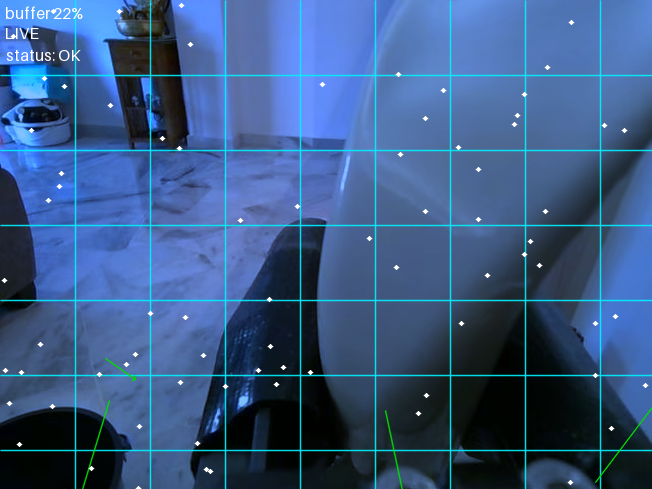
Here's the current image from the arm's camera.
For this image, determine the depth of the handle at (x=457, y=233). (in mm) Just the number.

61

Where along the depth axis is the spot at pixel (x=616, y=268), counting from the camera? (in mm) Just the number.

801

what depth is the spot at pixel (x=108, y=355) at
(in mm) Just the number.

1101

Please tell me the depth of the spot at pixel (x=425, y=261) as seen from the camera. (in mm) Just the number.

64

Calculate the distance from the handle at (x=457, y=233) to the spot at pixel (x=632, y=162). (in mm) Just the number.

25

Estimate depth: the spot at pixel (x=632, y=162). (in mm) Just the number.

57

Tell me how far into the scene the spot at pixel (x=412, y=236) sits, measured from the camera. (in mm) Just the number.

64

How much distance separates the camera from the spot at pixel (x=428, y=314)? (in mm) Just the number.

65

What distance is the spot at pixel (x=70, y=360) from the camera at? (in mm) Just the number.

1085

